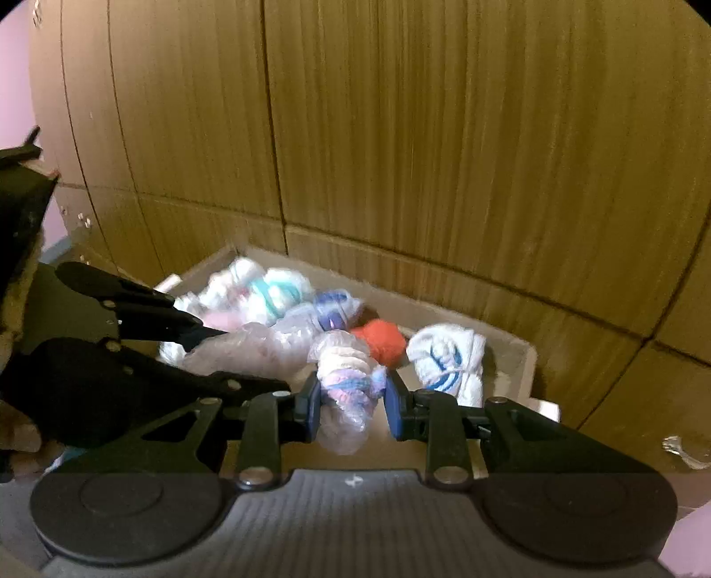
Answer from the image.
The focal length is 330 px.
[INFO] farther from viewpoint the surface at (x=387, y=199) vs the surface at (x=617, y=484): surface at (x=387, y=199)
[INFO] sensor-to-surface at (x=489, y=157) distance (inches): 5.9
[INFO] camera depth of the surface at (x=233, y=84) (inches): 7.7
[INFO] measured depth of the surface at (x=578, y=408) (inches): 8.5
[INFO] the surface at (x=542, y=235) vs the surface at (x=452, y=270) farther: surface at (x=452, y=270)
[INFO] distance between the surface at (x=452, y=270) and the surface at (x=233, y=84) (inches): 8.5
